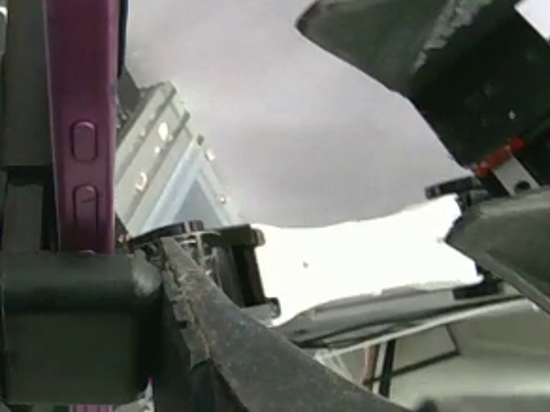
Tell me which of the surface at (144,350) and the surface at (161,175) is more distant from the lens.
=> The surface at (161,175).
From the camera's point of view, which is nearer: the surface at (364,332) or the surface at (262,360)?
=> The surface at (262,360).
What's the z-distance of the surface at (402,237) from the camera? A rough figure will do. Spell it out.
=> Sixty centimetres.
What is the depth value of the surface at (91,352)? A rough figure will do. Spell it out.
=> Eleven centimetres.
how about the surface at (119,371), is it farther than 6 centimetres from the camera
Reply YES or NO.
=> YES.
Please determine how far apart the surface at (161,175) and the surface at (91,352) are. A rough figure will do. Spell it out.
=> Sixty-four centimetres.
